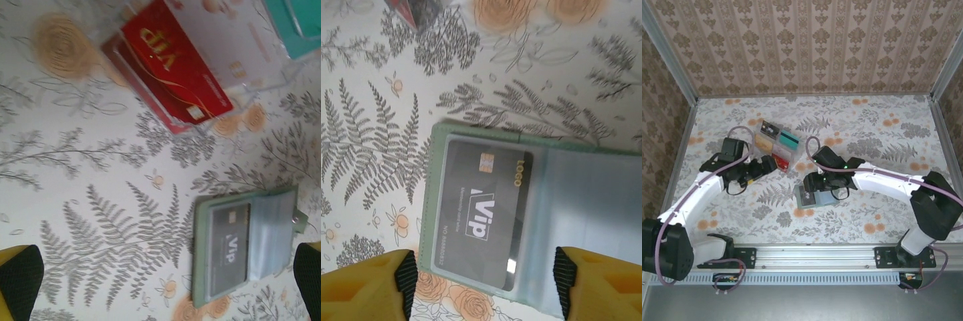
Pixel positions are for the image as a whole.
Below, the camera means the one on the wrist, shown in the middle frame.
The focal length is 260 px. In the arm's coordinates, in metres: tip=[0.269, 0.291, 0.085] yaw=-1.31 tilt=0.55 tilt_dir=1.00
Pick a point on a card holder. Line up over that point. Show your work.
Card holder: pixel (601, 207)
Spot straight below the gripper: (525, 217)
Gap right in the picture ≈ 0.039 m
Gap up in the picture ≈ 0.008 m
Picture right, in the arm's axes = (cos(yaw), sin(yaw)) = (cos(-1.31), sin(-1.31)) = (0.258, -0.966)
Picture up, in the arm's axes = (-sin(yaw), cos(yaw)) = (0.966, 0.258)
Move = gap right × picture right + gap up × picture up = 0.039 × (0.258, -0.966) + 0.008 × (0.966, 0.258) = (0.018, -0.036) m
New position = tip + move = (0.269, 0.291) + (0.018, -0.036) = (0.287, 0.255) m
Distance to move = √(0.018² + (-0.036)²) = 0.040 m
Already lined up (within 0.02 m)? 0.040 ≥ 0.02, so no
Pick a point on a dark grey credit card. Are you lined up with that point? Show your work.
Dark grey credit card: pixel (480, 214)
Spot straight below the gripper: (525, 217)
Gap right in the picture ≈ -0.029 m
Gap up in the picture ≈ -0.001 m
Picture right, in the arm's axes = (cos(yaw), sin(yaw)) = (cos(-1.31), sin(-1.31)) = (0.258, -0.966)
Picture up, in the arm's axes = (-sin(yaw), cos(yaw)) = (0.966, 0.258)
Move = gap right × picture right + gap up × picture up = -0.029 × (0.258, -0.966) + (-0.001) × (0.966, 0.258) = (-0.008, 0.028) m
New position = tip + move = (0.269, 0.291) + (-0.008, 0.028) = (0.261, 0.319) m
Distance to move = √((-0.008)² + 0.028²) = 0.029 m
Lined up (within 0.02 m)? 0.029 ≥ 0.02, so no
